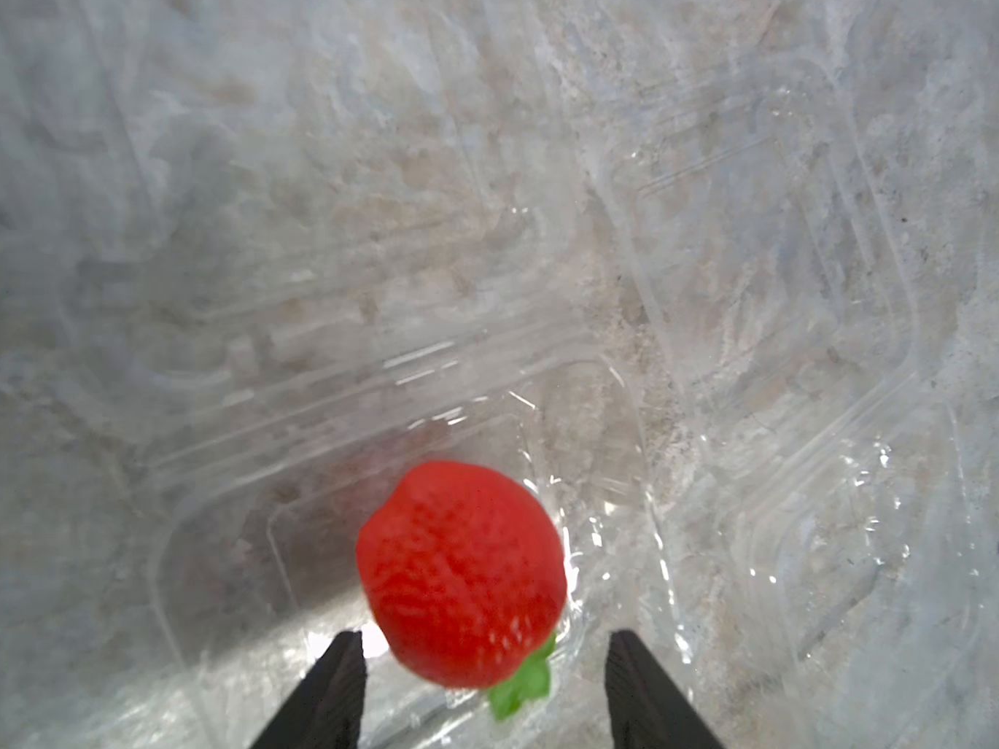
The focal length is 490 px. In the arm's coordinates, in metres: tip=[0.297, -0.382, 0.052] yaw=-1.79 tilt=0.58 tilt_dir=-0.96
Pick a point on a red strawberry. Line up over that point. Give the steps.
Red strawberry: pixel (462, 572)
Spot straight below the gripper: (487, 648)
Offset right in the image ≈ -0.006 m
Offset up in the image ≈ 0.016 m
Image right, in the arm's axes = (cos(yaw), sin(yaw)) = (cos(-1.79), sin(-1.79)) = (-0.217, -0.976)
Image up, in the arm's axes = (-sin(yaw), cos(yaw)) = (0.976, -0.217)
Move = offset right * image right + offset up * image up = -0.006 * (-0.217, -0.976) + 0.016 * (0.976, -0.217) = (0.017, 0.002) m
New position = tip + move = (0.297, -0.382) + (0.017, 0.002) = (0.314, -0.380) m
Length of the move = sqrt(0.017^2 + 0.002^2) = 0.017 m
Lined up before the move (within 0.02 m)? 0.017 < 0.02, so yes
